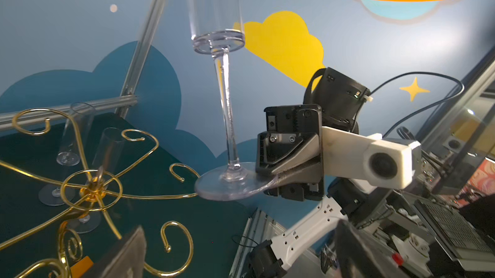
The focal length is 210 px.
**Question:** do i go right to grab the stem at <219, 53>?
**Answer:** No

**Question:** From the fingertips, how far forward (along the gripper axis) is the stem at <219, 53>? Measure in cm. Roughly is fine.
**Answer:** 10

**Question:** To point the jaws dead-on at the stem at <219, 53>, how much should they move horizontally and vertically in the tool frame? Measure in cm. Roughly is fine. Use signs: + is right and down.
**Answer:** [-1, -5]

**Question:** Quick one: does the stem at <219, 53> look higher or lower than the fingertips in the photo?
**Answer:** Higher

